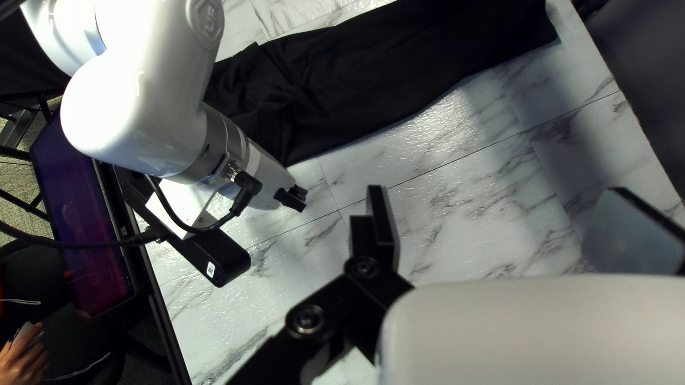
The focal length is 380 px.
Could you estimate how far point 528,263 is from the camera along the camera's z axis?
54.8 cm

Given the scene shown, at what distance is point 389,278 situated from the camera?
0.10m

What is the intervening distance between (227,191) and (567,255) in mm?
486

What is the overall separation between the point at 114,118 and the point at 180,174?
0.08 metres

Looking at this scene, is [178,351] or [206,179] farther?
[178,351]

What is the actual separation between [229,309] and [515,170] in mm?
482

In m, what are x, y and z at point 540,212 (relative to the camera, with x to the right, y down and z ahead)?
(0.308, 0.027, 0.555)

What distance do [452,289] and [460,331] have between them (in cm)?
1.0

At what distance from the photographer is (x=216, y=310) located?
57.6 centimetres

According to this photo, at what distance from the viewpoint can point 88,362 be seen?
0.85 metres

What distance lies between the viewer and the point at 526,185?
1.842ft

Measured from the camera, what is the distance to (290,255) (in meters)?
0.58

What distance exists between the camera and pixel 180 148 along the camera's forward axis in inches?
11.43

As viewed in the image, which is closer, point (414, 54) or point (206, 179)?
point (206, 179)

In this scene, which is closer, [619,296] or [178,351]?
[619,296]

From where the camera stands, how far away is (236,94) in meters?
0.60

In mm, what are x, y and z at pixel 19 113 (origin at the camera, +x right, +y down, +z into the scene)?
(-1283, -332, 1542)
